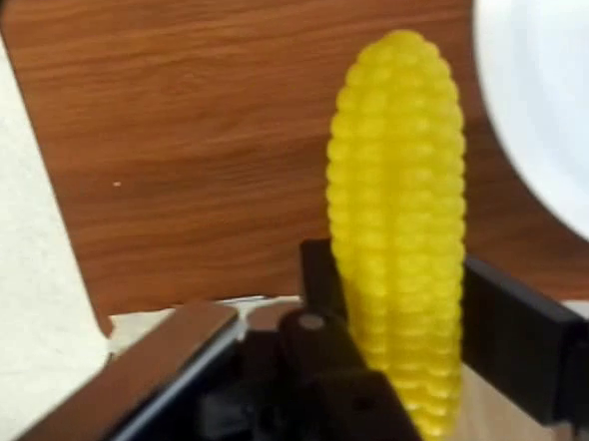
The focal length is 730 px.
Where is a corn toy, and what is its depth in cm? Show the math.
Pixel: (394, 154)
Edges: (330, 237), (464, 241)
Apparent size = sqrt((464 - 330)**2 + (241 - 237)**2) = 134 px
Physical size ~ 2.8 cm
Distance from the camera = focal length * physical size / apparent size = 730 * 2.8 / 134 = 15.3 cm
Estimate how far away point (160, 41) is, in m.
0.328
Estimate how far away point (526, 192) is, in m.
0.337
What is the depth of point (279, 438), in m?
0.122
